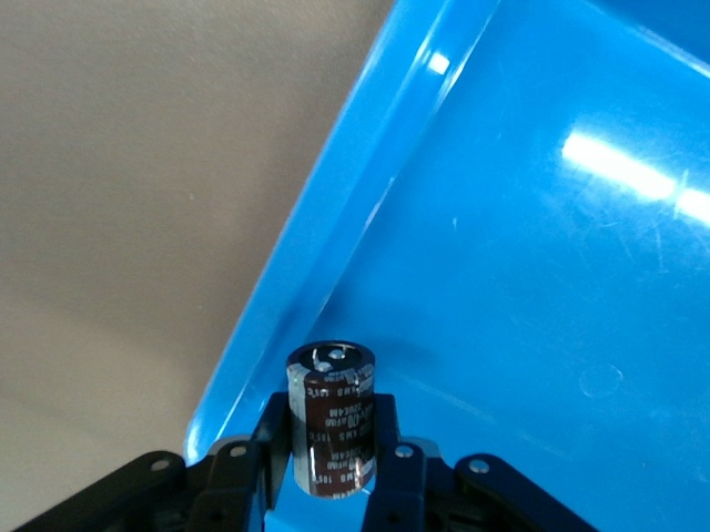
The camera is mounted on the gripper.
Question: Depth comparison between the spot at pixel (x=498, y=152) and the spot at pixel (x=677, y=457): which is farther?
Answer: The spot at pixel (x=677, y=457).

Question: I want to know how far the electrolytic capacitor is from the camera.
Answer: 14 centimeters.

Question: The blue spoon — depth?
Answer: Can't see any blue spoon.

Question: Tell me the distance from the camera to the spot at pixel (x=110, y=192).
Answer: 18 centimeters.

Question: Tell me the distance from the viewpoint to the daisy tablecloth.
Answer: Not in frame.

